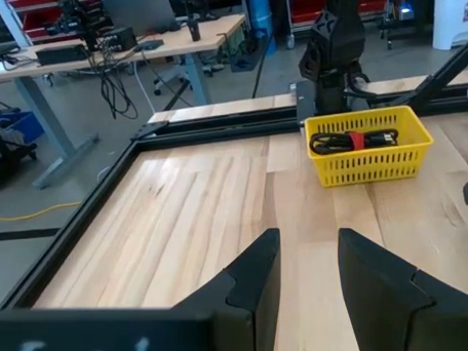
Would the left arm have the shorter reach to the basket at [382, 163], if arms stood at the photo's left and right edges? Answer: no
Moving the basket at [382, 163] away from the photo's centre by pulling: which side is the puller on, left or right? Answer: right
